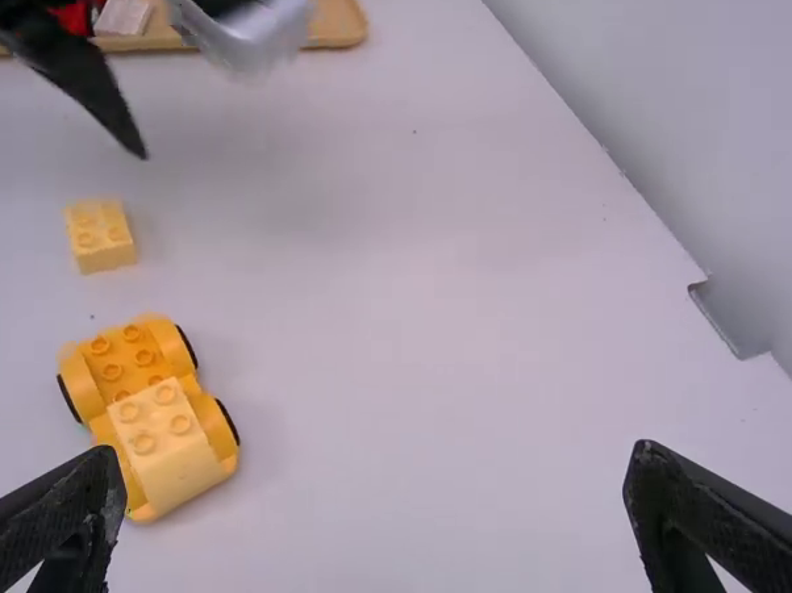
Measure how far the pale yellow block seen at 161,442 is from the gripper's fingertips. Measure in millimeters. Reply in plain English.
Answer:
Measured from the fingertips, the pale yellow block seen at 161,442 is 159 mm away.
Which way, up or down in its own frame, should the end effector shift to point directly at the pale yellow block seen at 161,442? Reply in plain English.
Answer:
To aim directly at the pale yellow block seen at 161,442, the end effector must shift, in its own frame, down.
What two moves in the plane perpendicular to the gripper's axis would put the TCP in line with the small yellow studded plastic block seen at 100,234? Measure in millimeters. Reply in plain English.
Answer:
In gripper coordinates, pointing the fingers straight at the small yellow studded plastic block seen at 100,234 calls for a shift of 160 mm left and 32 mm down.
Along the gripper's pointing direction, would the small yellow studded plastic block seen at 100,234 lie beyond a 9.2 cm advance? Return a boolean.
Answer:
true
